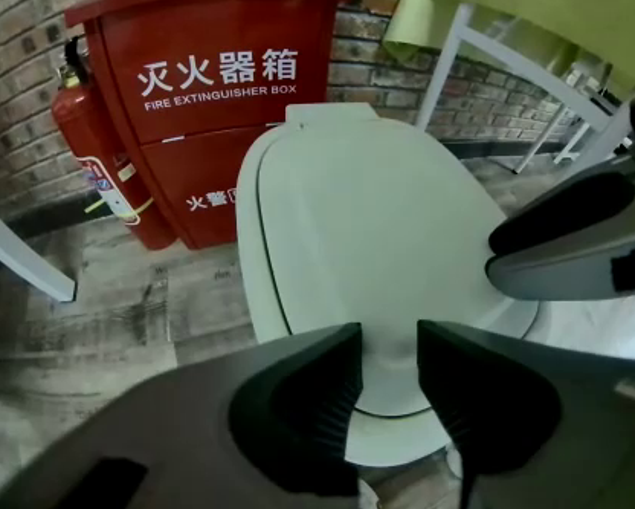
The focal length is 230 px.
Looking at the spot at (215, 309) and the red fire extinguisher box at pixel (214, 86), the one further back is the spot at (215, 309).
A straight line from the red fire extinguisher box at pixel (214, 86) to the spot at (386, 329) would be 356 mm long.
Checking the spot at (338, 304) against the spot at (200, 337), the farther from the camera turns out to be the spot at (200, 337).
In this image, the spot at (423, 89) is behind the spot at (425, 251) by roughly 375 mm.
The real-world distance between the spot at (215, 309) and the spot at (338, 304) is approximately 481 mm.
